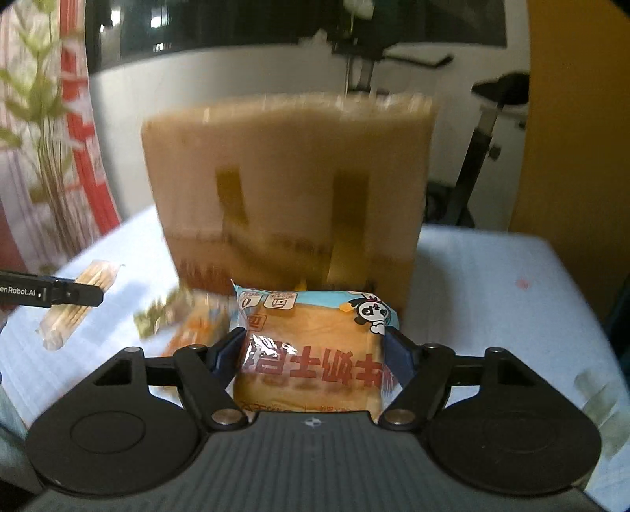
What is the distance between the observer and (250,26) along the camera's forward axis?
114.7cm

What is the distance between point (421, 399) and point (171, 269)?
1.467 feet

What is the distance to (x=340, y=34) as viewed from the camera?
3.318 ft

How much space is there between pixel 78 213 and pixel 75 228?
46 mm

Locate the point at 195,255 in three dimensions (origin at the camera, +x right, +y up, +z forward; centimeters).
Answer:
(-14.1, 0.5, 33.2)

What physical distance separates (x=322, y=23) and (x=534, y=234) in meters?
1.644

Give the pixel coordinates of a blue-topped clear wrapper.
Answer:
(315, 346)

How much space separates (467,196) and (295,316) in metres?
1.017

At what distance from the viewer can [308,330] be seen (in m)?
0.129

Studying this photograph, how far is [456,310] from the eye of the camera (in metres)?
0.322

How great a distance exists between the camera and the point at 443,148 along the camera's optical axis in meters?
1.202

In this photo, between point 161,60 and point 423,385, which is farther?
point 161,60

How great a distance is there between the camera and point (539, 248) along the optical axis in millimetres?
427

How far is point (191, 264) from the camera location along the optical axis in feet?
1.123

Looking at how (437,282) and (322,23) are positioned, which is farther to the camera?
(322,23)

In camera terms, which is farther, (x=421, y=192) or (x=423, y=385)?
(x=421, y=192)

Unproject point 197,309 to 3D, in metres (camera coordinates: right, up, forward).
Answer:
(-0.131, -0.056, 0.313)

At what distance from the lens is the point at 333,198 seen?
0.236 m
